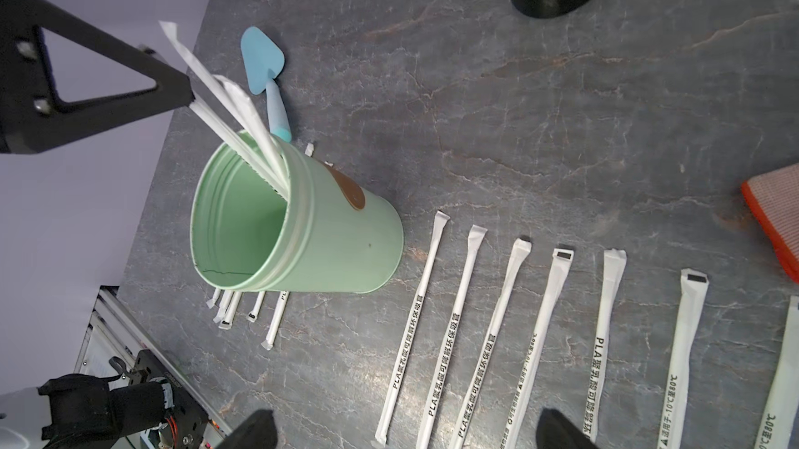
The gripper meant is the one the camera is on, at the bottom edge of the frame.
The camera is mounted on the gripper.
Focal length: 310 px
Lateral offset direction of the mint-green cup relative to the TCP: left or right? Confirmed: left.
